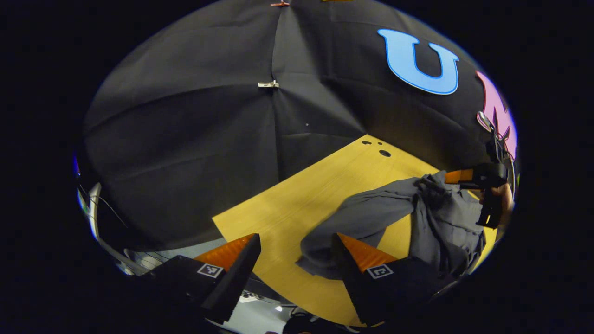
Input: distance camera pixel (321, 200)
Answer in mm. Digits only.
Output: 335
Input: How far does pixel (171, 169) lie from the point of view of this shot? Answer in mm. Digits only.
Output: 432
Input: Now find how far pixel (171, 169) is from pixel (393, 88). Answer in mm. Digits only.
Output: 930
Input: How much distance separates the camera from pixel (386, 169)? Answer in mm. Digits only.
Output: 444
